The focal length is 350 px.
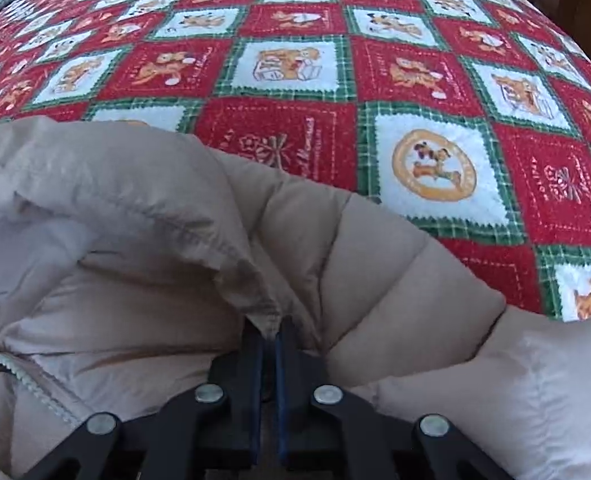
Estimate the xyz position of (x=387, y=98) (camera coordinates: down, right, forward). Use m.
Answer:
(-0.091, 0.061, 0.207)

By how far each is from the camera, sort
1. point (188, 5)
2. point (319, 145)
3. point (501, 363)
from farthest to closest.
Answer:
point (188, 5), point (319, 145), point (501, 363)

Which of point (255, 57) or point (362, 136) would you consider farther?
point (255, 57)

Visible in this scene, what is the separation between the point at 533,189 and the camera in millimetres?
168

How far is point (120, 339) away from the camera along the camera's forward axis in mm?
107

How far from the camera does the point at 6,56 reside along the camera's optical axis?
13.61 inches

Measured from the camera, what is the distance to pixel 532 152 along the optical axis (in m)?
0.184

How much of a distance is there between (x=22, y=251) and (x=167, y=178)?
71 mm

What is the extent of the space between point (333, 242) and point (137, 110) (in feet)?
0.568

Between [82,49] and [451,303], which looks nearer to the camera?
[451,303]

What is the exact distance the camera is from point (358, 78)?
22.0 centimetres

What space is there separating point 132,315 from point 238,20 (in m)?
0.299

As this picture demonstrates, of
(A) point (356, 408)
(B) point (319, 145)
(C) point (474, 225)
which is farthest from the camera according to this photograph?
(B) point (319, 145)

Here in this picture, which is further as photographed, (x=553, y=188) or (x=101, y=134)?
(x=553, y=188)

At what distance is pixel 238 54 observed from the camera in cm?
24.4

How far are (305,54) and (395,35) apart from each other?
0.094m

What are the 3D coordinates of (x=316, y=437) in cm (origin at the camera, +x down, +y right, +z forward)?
(4.1, 0.5, 6.4)

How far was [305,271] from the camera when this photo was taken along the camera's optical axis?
0.407 ft

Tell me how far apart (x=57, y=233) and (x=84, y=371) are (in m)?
0.053

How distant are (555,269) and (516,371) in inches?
3.63

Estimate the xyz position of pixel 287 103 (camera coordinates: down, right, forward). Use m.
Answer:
(-0.086, -0.004, 0.207)

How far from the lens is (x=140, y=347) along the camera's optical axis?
10.7cm

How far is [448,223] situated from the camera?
0.518 ft
